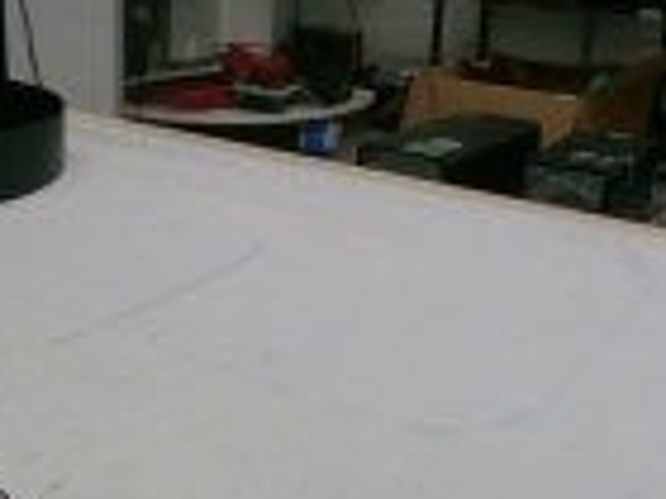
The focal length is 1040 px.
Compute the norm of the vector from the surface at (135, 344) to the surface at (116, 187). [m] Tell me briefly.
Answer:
Measured point to point, the surface at (135, 344) and the surface at (116, 187) are 0.170 meters apart.
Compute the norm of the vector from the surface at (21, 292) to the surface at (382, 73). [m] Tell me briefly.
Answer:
Measured point to point, the surface at (21, 292) and the surface at (382, 73) are 3.205 meters apart.
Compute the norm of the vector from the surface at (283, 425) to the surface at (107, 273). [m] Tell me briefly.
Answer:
Measured point to point, the surface at (283, 425) and the surface at (107, 273) are 0.123 meters apart.
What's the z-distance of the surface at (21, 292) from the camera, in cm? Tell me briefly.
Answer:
The surface at (21, 292) has a depth from the camera of 34.7 centimeters.
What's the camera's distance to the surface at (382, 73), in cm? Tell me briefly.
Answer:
The distance between the lens and the surface at (382, 73) is 348.4 centimeters.
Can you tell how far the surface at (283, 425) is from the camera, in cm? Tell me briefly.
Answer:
Relative to the camera, the surface at (283, 425) sits at a depth of 27.1 centimeters.
